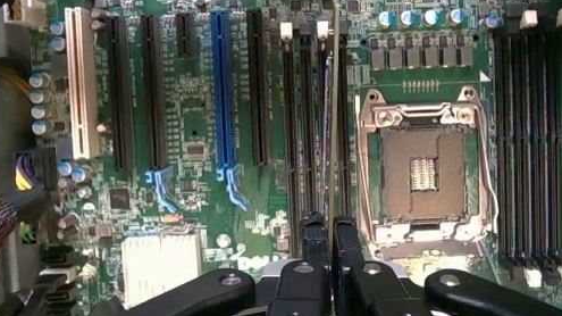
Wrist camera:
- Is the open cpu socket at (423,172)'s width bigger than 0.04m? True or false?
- true
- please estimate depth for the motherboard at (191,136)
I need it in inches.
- 10.5in from the camera.
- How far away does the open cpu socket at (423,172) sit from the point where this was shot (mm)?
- Estimated at 265mm.
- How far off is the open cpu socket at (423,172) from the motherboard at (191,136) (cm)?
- Looks like 14.0cm.
